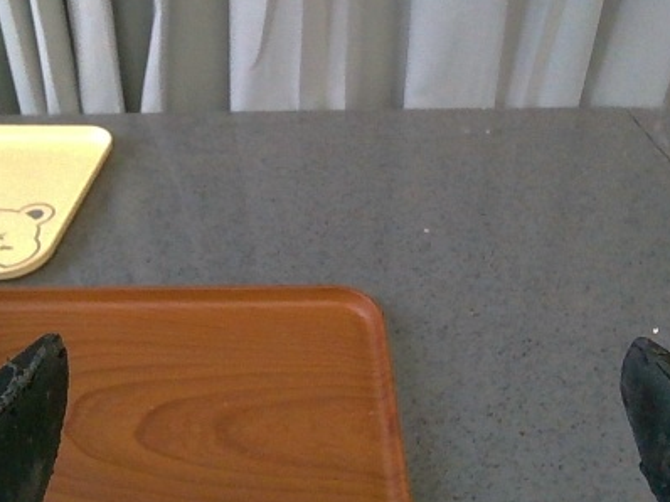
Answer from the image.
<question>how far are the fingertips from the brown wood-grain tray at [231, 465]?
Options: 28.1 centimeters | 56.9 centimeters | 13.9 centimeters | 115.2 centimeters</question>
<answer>28.1 centimeters</answer>
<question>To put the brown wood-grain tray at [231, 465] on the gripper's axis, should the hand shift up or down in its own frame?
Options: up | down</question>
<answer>down</answer>
